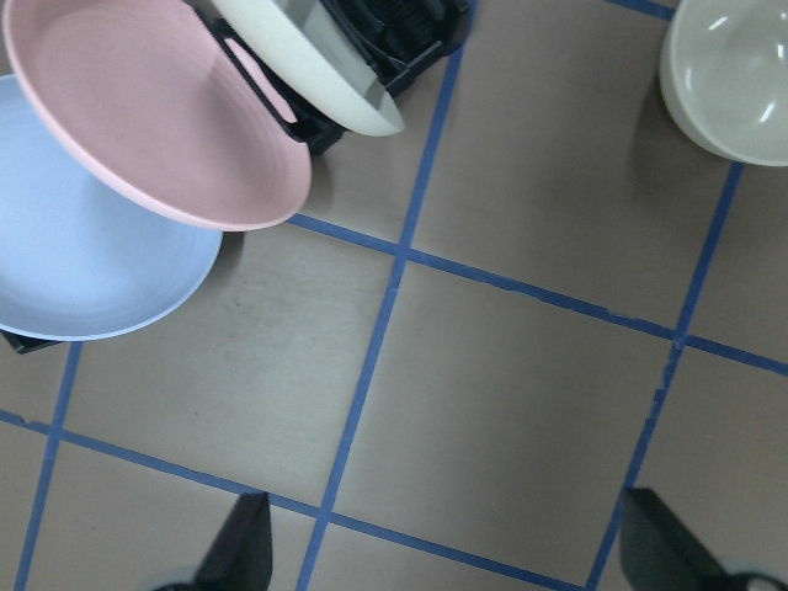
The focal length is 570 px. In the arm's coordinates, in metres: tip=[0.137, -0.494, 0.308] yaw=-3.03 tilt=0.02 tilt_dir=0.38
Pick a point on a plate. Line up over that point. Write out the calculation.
Plate: at (94, 267)
Where the gripper would land: (420, 323)
Error right in the picture ≈ -0.251 m
Error up in the picture ≈ 0.051 m
Picture right, in the arm's axes = (cos(yaw), sin(yaw)) = (cos(-3.03), sin(-3.03)) = (-0.994, -0.111)
Picture up, in the arm's axes = (-sin(yaw), cos(yaw)) = (0.111, -0.994)
Move = error right · picture right + error up · picture up = -0.251 · (-0.994, -0.111) + 0.051 · (0.111, -0.994) = (0.255, -0.023) m
New position = tip + move = (0.137, -0.494) + (0.255, -0.023) = (0.392, -0.517) m
Distance to move = √(0.255² + (-0.023)²) = 0.256 m
Lined up before the move (within 0.02 m)? 0.256 ≥ 0.02, so no
